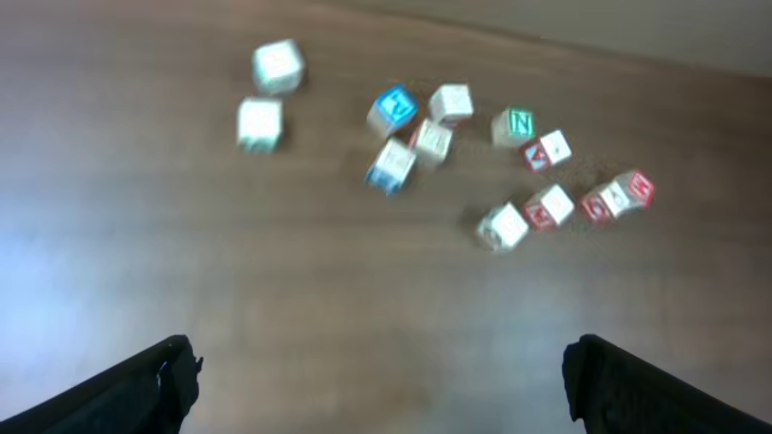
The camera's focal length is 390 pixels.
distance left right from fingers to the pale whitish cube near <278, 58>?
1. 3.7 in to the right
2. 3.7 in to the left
2
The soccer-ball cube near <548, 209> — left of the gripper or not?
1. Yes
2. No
2
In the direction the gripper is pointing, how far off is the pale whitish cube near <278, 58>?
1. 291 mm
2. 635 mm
1
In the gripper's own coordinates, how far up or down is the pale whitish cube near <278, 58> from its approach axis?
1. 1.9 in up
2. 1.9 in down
1
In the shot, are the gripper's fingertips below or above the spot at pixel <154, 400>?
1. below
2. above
2
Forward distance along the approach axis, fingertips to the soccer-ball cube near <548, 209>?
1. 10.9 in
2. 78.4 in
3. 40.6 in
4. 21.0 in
1
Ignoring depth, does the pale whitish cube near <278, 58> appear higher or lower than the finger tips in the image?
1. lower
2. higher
2
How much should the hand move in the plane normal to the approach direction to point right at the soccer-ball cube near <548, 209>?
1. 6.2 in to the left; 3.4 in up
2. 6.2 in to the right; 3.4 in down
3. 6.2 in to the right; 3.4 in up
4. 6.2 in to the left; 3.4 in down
2
